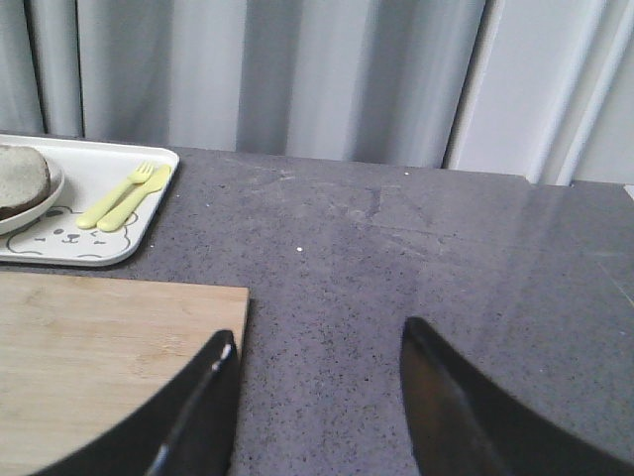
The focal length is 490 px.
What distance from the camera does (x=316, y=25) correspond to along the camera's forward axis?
2.162 feet

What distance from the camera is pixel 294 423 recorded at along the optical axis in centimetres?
34.6

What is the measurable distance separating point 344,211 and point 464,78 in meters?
0.269

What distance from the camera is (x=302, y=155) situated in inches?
29.71

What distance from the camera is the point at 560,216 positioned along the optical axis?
25.78 inches

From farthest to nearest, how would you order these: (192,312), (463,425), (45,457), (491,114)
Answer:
1. (491,114)
2. (192,312)
3. (45,457)
4. (463,425)

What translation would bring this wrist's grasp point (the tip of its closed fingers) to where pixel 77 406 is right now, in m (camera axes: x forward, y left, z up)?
(0.207, 0.158, -0.086)

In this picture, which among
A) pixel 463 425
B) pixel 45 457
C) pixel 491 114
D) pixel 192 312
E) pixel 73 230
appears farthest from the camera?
pixel 491 114

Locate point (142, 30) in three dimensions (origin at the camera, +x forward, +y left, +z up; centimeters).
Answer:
(67.5, 23.6, 26.9)

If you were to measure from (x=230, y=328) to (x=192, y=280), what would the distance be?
0.300ft

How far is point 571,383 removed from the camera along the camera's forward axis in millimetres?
406

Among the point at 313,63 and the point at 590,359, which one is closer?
the point at 590,359

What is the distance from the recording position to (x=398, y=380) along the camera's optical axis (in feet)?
0.340

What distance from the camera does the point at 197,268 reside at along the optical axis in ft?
1.587

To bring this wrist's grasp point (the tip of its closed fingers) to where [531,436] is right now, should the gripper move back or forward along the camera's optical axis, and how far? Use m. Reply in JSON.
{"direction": "back", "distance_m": 0.049}

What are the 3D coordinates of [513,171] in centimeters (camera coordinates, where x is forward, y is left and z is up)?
(74.8, -30.5, 8.5)

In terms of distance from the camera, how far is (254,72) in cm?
69.2

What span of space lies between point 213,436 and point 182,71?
2.282 feet

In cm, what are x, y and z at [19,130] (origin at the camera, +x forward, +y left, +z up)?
(70.7, 42.3, 13.8)

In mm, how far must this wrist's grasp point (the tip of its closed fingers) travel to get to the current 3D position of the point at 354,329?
324

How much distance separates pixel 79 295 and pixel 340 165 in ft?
1.389

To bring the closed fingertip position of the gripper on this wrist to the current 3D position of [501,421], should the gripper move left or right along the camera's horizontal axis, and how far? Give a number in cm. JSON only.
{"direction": "right", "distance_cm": 2.4}

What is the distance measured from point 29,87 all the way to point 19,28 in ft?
0.258

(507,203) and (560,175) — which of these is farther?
(560,175)

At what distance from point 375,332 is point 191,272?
18.7 centimetres

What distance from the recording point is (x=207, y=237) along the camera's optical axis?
0.531 meters

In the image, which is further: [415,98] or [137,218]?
[415,98]
